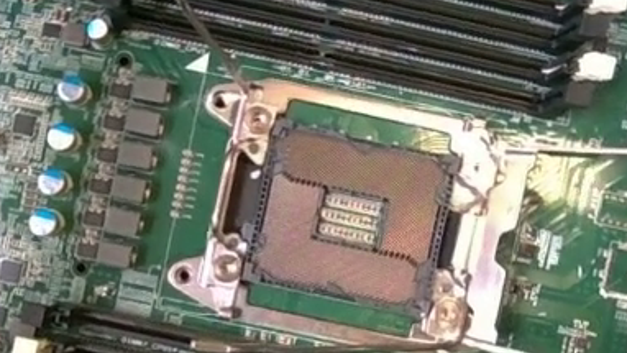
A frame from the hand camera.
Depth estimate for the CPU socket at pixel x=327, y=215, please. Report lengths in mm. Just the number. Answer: 203
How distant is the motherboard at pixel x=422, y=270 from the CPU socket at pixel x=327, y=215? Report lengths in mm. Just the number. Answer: 34
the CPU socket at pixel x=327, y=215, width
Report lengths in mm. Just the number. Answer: 86
